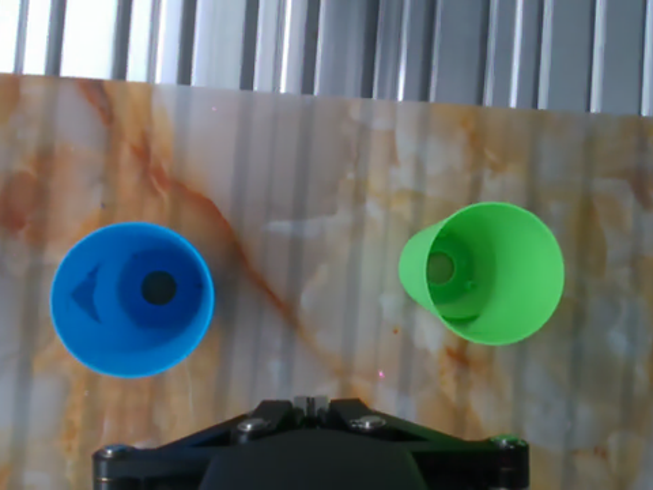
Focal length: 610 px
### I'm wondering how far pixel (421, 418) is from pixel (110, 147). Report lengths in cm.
26.6 cm.

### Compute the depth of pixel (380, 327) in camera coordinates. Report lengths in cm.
40.8 cm.

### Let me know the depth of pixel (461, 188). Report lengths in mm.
417 mm.

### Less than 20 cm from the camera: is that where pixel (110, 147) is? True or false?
False.

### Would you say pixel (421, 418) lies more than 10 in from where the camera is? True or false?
True.

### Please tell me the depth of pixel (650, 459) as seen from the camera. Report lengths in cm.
43.2 cm.

